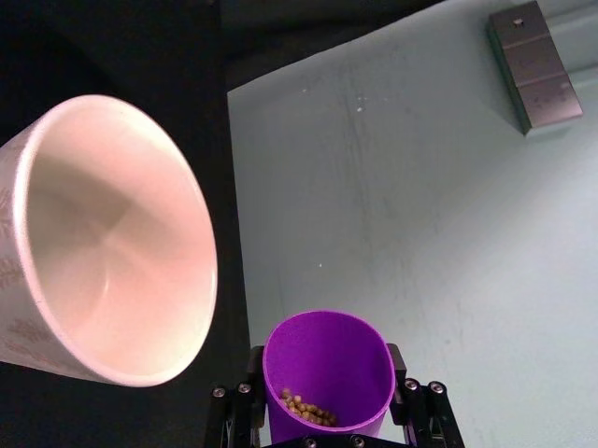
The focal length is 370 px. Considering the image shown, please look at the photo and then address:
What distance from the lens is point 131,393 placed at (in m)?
0.253

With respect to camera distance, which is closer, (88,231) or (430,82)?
(88,231)

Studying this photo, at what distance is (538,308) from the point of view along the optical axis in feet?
2.030

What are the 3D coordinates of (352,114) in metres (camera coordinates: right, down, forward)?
(0.118, -0.240, 0.797)

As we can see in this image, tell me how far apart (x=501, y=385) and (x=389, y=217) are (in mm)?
345

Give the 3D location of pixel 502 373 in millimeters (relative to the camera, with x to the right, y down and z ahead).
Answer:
(341, 250, 610)

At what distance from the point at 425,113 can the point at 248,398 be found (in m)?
0.742

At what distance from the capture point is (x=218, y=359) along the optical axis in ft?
1.182

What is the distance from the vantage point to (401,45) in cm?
80.6

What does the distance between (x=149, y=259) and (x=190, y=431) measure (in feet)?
0.531

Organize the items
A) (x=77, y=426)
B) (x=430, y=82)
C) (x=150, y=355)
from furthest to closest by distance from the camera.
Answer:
(x=430, y=82), (x=77, y=426), (x=150, y=355)

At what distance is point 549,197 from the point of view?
656 millimetres

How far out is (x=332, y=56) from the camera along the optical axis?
0.846 metres

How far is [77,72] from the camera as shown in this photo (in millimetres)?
264

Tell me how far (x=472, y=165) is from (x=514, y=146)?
0.277 feet

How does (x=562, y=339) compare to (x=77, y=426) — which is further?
(x=562, y=339)

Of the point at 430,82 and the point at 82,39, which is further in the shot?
the point at 430,82

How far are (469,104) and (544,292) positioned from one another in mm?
384

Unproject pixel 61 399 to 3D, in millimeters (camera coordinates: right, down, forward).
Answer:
(-132, 98, 203)

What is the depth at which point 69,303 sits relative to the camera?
0.203 meters

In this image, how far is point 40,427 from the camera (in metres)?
0.189

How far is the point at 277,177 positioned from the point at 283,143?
0.082 meters

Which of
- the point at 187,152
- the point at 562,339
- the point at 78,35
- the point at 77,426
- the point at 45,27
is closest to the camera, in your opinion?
the point at 77,426
